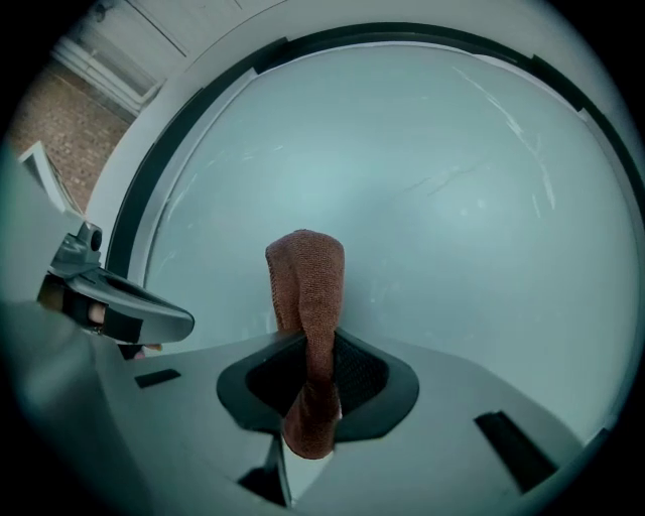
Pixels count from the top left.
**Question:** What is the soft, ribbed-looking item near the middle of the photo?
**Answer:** It is a piece of fabric that looks like a sock or a folded cloth.

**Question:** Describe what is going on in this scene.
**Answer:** A gripper with dark tips is holding a brown piece of fabric over a large, pale, shiny surface with a dark edge. The surface has some streaks or scratches on it. A brown speckled floor and some white fittings can be seen at the upper left.

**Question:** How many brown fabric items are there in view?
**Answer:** Just one

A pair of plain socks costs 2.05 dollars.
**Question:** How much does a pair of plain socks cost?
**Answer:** A pair of plain socks costs 2.05 dollars.

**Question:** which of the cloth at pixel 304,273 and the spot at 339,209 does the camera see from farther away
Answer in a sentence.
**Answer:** That would be the spot at 339,209.

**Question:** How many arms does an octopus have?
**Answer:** Eight arms

